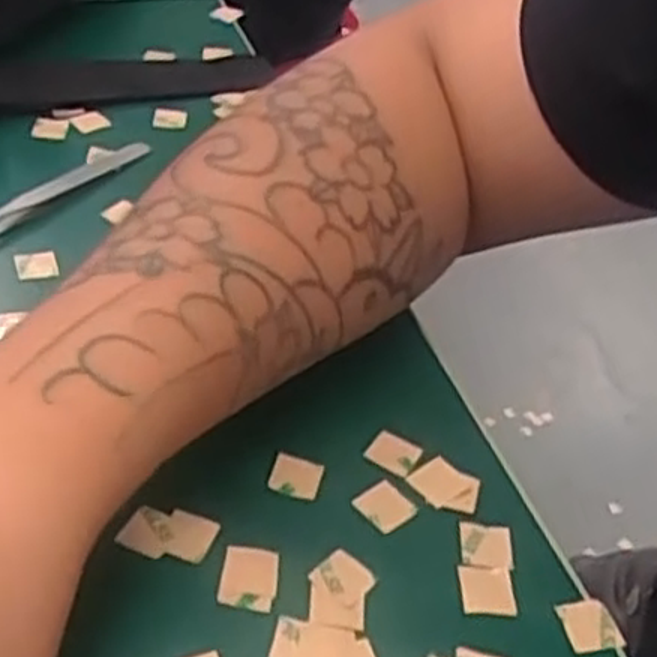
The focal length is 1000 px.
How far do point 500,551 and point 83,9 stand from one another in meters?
0.41

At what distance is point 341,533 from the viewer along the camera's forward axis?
0.30 metres

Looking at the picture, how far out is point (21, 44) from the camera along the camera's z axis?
509 mm

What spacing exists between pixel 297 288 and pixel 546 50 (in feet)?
0.39

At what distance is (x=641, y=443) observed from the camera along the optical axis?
1407mm

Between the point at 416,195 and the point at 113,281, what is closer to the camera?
the point at 113,281

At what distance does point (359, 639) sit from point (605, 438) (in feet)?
3.95

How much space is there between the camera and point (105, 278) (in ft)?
0.89

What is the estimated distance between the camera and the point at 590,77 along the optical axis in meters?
0.32

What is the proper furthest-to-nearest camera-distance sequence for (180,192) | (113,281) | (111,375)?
(180,192)
(113,281)
(111,375)

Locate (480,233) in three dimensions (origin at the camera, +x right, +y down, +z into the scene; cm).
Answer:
(5.8, -3.7, 39.0)

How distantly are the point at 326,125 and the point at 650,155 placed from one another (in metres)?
0.10

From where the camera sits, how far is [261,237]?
0.30 meters

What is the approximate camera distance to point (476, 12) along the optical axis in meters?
0.36

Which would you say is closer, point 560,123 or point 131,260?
point 131,260

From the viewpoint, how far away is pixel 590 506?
1328 mm

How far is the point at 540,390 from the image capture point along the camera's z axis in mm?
1472

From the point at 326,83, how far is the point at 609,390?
1.21 m

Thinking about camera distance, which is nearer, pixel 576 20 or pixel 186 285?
pixel 186 285

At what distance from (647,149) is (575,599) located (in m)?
0.14

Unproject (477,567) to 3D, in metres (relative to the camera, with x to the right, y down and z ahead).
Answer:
(0.044, 0.070, 0.298)

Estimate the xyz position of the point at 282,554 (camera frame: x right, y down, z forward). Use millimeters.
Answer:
(-14, 66, 292)

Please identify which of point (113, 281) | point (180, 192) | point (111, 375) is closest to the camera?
point (111, 375)
